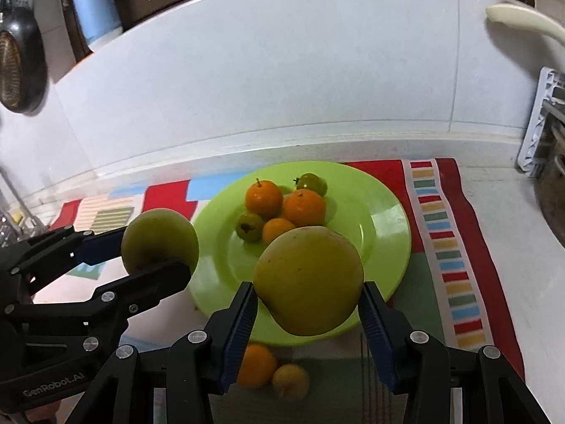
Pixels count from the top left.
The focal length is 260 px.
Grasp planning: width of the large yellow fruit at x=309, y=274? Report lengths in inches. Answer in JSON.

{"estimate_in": 1.7}

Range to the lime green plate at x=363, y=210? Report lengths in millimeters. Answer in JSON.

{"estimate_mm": 260}

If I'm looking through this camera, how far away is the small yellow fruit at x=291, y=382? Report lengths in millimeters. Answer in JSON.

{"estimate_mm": 144}

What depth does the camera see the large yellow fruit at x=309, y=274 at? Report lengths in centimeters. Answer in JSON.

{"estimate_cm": 9.7}

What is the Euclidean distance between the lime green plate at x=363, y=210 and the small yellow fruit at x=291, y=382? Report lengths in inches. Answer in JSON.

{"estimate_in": 6.9}

